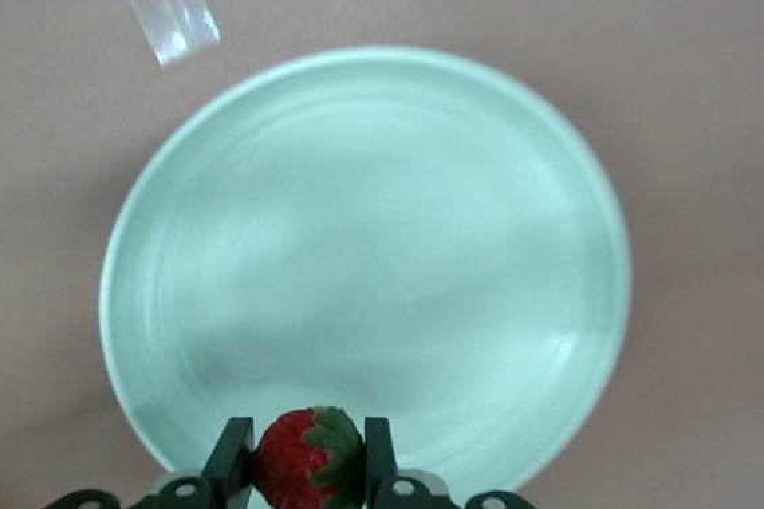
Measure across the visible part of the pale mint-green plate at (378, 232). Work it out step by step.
True size ≈ 19.2 cm
Opposite edges: (112, 238), (627, 299)
Size in the image = √((627 - 112)² + (299 - 238)²) = 519 px
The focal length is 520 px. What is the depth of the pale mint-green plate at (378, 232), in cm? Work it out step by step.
Distance = focal length · true size / size in the image = 520 · 19.2 / 519 = 19.2 cm
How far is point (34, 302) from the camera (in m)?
0.204
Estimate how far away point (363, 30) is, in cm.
18.9
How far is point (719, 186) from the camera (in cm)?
22.1
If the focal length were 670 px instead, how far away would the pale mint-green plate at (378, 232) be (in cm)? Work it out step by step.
Distance = focal length · true size / size in the image = 670 · 19.2 / 519 = 24.8 cm
